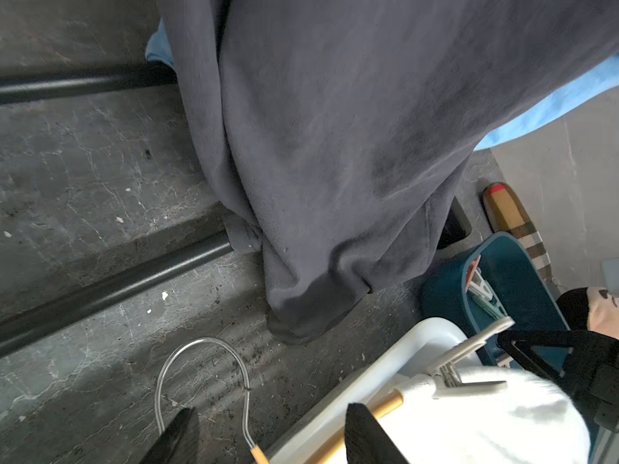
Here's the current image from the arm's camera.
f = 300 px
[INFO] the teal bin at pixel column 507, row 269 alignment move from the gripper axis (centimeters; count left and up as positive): -31.4, -10.8
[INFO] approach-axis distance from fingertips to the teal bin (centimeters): 28.8
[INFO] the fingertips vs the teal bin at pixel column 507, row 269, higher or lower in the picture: lower
